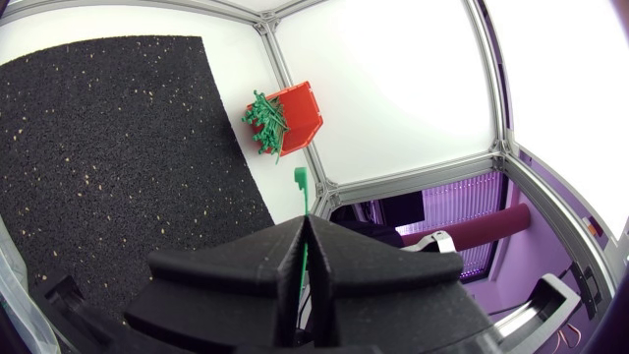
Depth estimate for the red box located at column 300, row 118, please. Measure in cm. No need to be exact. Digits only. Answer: 68
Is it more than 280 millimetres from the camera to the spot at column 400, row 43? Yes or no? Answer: Yes
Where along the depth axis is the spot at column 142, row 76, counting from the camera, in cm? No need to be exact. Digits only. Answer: 26
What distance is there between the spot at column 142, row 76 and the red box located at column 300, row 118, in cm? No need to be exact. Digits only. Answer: 48
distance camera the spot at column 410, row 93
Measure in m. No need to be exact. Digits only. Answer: 0.68
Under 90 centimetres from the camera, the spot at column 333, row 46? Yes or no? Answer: Yes
